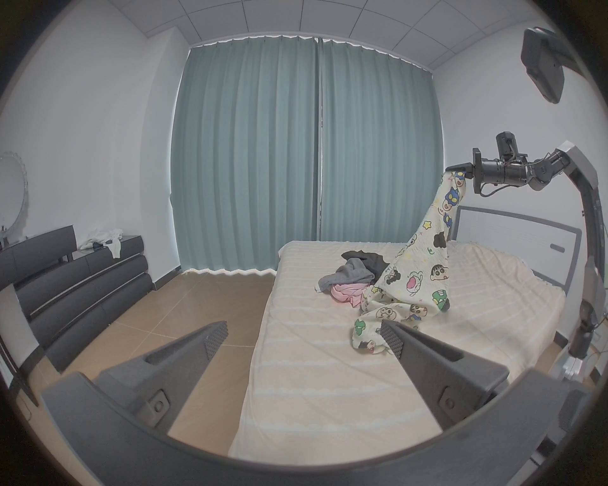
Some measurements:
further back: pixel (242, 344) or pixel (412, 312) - Pixel (242, 344).
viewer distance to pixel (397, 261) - 0.39 m.
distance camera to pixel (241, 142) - 1.44 m.
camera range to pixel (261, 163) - 1.51 m.
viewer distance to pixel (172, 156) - 1.36 m.
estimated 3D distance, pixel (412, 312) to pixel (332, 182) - 1.52 m.
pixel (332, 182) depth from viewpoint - 1.61 m.
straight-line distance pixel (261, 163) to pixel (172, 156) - 1.03 m.
